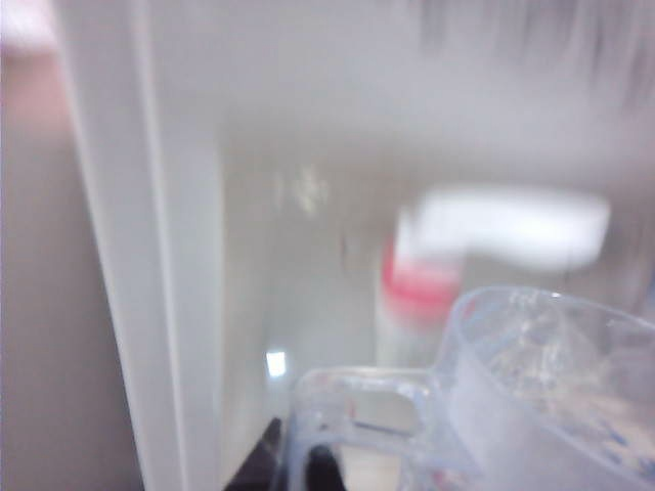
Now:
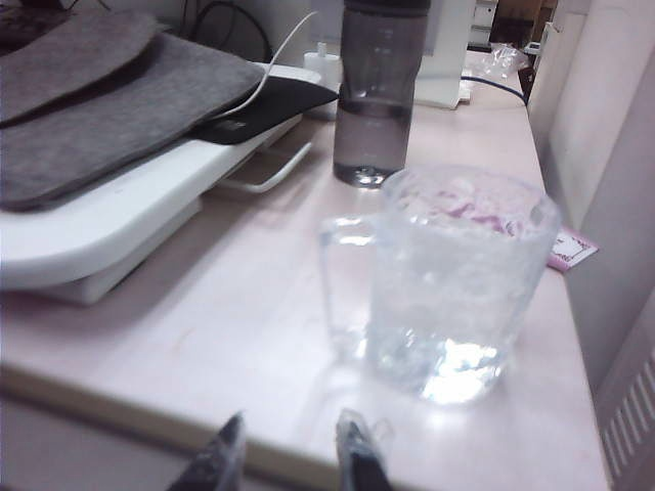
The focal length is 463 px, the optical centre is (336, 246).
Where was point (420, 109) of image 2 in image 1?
out of view
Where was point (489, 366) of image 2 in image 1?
out of view
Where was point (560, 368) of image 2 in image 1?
out of view
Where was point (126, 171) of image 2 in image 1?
out of view
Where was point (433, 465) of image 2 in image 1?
out of view
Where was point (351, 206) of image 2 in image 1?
out of view
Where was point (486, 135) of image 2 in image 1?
out of view
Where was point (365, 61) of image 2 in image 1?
out of view
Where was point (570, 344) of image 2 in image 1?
out of view
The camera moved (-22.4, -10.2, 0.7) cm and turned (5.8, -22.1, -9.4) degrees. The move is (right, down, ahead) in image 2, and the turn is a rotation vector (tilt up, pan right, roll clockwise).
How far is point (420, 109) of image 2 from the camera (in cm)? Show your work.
In image 1: out of view, so can't triangulate
Depth by eye: about 66.5 cm
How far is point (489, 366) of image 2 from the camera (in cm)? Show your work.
In image 1: out of view, so can't triangulate
Depth by eye: about 22.6 cm
